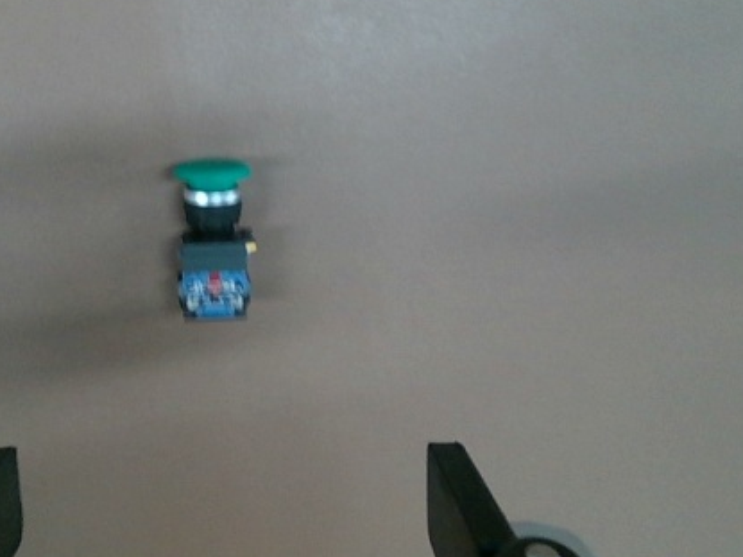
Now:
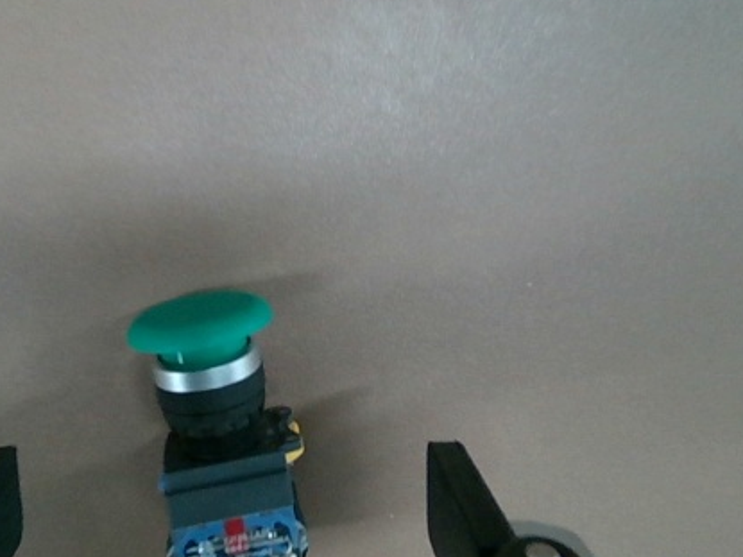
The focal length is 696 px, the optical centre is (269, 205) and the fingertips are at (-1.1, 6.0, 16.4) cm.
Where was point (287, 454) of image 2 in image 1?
[247, 245]
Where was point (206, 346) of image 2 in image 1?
[215, 182]
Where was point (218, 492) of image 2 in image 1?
[208, 257]
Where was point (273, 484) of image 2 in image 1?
[237, 258]
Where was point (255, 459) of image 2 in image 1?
[230, 243]
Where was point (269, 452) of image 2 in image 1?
[238, 242]
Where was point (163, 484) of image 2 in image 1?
[182, 248]
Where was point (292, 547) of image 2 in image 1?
[241, 292]
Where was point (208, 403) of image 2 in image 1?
[211, 211]
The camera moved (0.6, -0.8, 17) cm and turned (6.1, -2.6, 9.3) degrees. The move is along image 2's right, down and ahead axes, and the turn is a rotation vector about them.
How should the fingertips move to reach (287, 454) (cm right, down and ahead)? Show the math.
Match in image 1: (247, 245)
Lens distortion: small
Without the rotation = (247, 245) rotated by (-6.1, 2.6, -9.3) degrees = (291, 320)
Parallax in y = 320 − 454 = -134 px
Pixels from centre = 320 − 205 = 115 px
Depth = (focal length × move down − pixels from centre × move ahead) / parallax = (696 × (-0.8) − 115 × 17) / (-134) = (-556.8 − 1955) / (-134) = -2511.8 / (-134) = 18.7 cm
Right of the camera = (x − centre x) × depth / focal length = (287 − 269) × 18.7 / 696 = 0.5 cm
Down from the camera = (y − centre y) × depth / focal length = (454 − 205) × 18.7 / 696 = 6.7 cm
From the fingertips = (right, down, depth) − fingertips = (0.5, 6.7, 18.7) − (-1.1, 6.0, 16.4) = (1.6, 0.7, 2.3) cm
Between the fingers? no
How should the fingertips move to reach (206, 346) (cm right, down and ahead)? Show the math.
Match in image 1: (215, 182)
Lens distortion: small
Without the rotation = (215, 182) rotated by (-6.1, 2.6, -9.3) degrees = (249, 262)
Parallax in y = 262 − 346 = -84 px
Pixels from centre = 262 − 205 = 57 px
Depth = (focal length × move down − pixels from centre × move ahead) / parallax = (696 × (-0.8) − 57 × 17) / (-84) = (-556.8 − 969) / (-84) = -1525.8 / (-84) = 18.2 cm
Right of the camera = (x − centre x) × depth / focal length = (206 − 269) × 18.2 / 696 = -1.6 cm
Down from the camera = (y − centre y) × depth / focal length = (346 − 205) × 18.2 / 696 = 3.7 cm
From the fingertips = (right, down, depth) − fingertips = (-1.6, 3.7, 18.2) − (-1.1, 6.0, 16.4) = (-0.5, -2.3, 1.8) cm
Between the fingers? no
